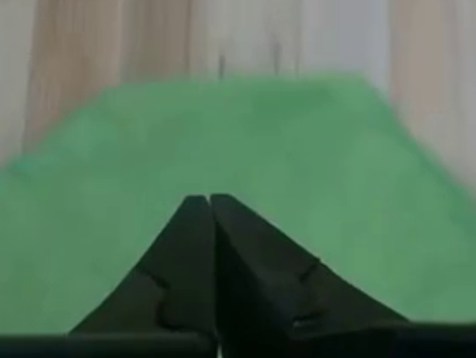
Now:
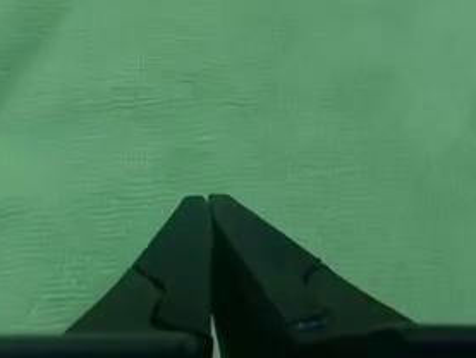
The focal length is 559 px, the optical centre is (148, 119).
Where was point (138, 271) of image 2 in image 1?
on the gripper
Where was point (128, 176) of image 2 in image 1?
out of view
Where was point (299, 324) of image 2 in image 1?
on the gripper
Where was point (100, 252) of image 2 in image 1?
out of view
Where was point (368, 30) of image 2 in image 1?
out of view
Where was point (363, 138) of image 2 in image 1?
out of view
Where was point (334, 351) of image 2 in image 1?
on the gripper
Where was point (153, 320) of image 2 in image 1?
on the gripper
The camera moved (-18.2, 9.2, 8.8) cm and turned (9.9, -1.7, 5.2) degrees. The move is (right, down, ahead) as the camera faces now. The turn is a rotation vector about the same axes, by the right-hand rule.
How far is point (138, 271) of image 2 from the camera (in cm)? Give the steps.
Same point in image 1: it moves with the camera, so can't triangulate
Depth by eye ≈ 7.2 cm
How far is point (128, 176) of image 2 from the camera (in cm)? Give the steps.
Same point in image 1: out of view, so can't triangulate
Depth by eye ≈ 17.6 cm
